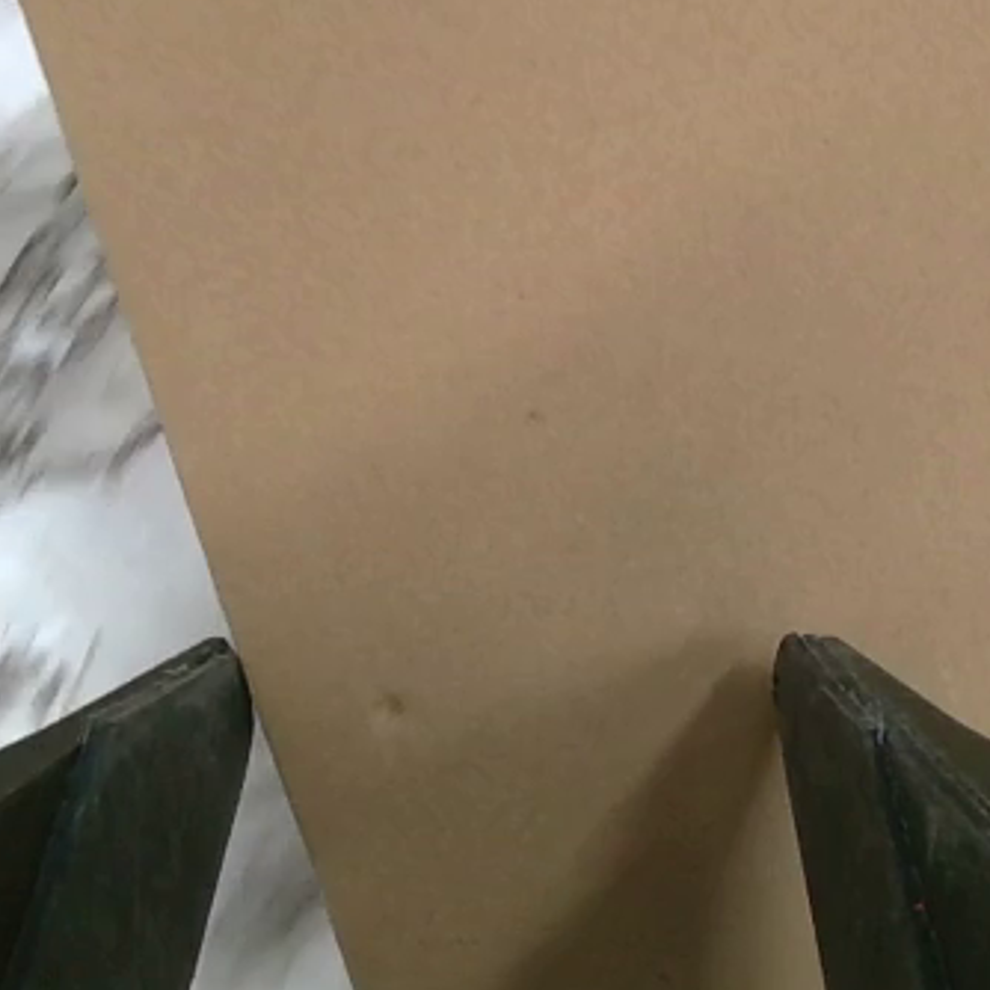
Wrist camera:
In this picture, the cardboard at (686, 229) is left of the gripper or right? right
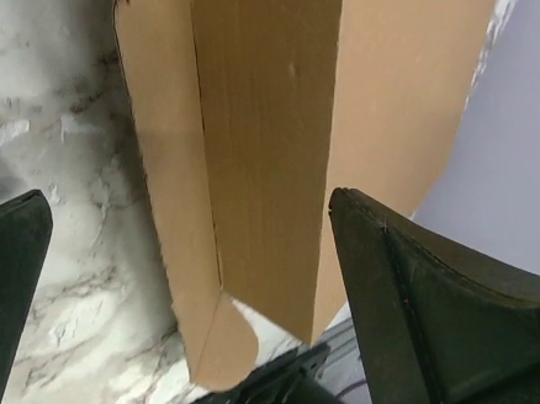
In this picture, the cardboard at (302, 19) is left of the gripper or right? right
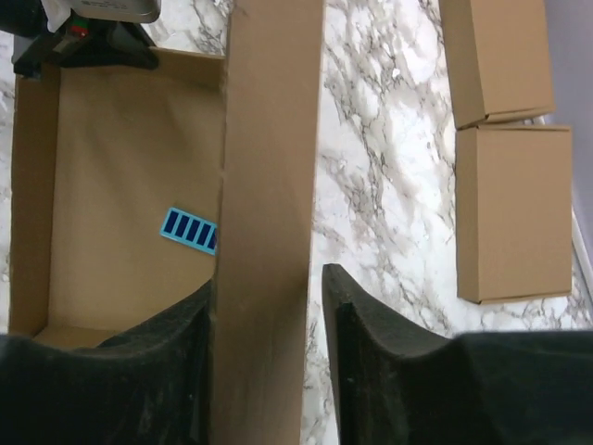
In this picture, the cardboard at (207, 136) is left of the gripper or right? left
